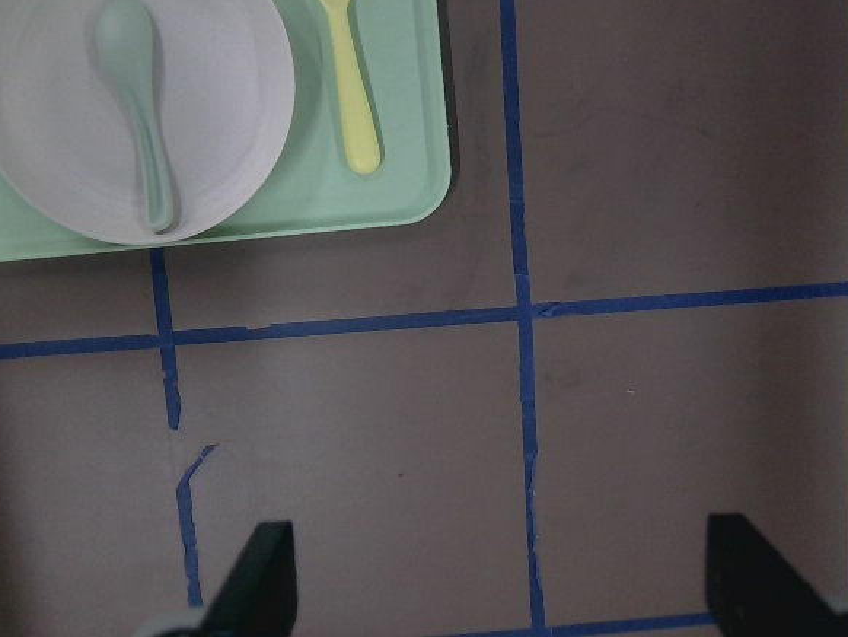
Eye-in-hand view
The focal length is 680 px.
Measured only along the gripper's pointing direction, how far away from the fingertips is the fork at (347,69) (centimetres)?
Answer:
Roughly 29.4 cm
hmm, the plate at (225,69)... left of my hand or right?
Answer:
Left
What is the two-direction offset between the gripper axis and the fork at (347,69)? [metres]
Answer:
Left 0.078 m, up 0.170 m
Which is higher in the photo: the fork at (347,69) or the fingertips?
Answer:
The fork at (347,69)
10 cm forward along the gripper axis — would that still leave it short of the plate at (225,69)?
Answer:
Yes
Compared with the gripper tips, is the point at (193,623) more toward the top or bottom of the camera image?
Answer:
Bottom
